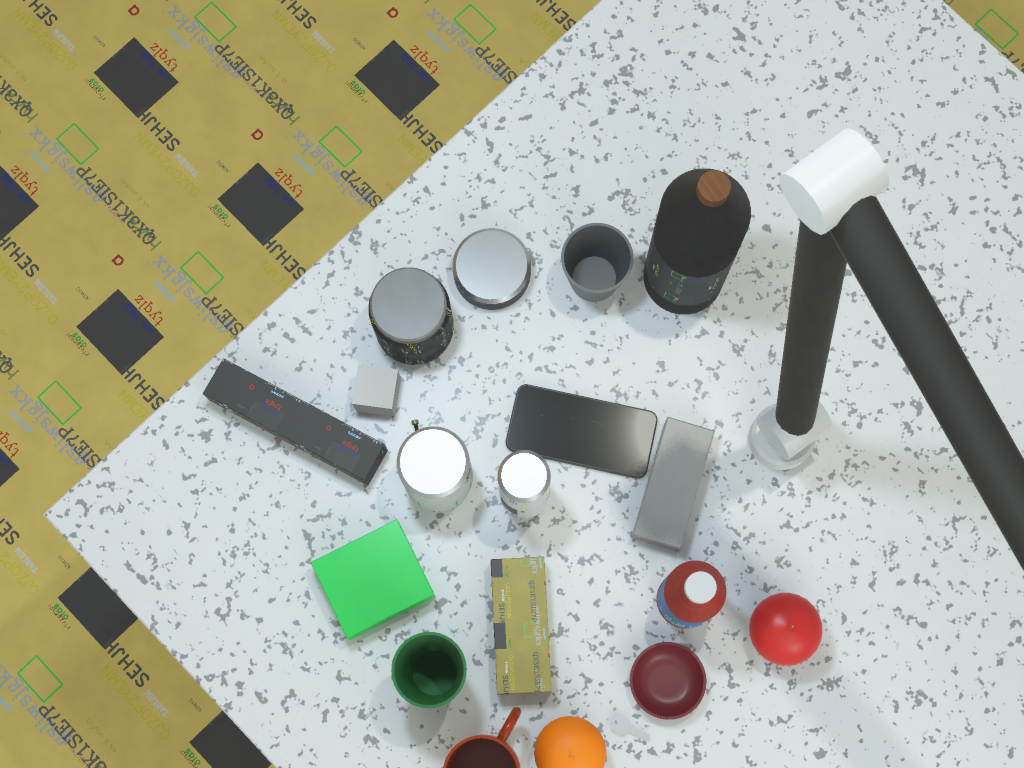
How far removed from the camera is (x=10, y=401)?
2.516 meters

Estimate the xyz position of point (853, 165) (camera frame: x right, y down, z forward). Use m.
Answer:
(0.235, -0.151, 1.142)

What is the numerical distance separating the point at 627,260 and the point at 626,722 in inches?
19.05

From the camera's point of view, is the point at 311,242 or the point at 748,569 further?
the point at 311,242

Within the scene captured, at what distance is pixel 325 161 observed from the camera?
2.587 meters

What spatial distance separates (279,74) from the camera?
8.587 ft

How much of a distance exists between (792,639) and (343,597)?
18.17 inches

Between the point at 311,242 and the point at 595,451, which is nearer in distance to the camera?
the point at 595,451

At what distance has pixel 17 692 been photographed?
2.428 m

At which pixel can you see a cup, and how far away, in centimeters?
[596, 260], 182.1 centimeters

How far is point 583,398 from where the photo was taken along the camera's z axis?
178.5 cm

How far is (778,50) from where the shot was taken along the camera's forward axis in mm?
1872

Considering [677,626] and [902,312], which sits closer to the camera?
[902,312]

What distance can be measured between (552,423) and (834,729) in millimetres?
434

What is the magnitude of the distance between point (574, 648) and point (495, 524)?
6.10 inches

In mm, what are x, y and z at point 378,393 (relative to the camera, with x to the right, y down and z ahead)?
(-141, 10, 1753)

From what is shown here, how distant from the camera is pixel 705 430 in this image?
69.13 inches

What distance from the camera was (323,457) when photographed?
1742 millimetres

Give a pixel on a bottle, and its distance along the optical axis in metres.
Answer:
[691,594], 1.588 metres
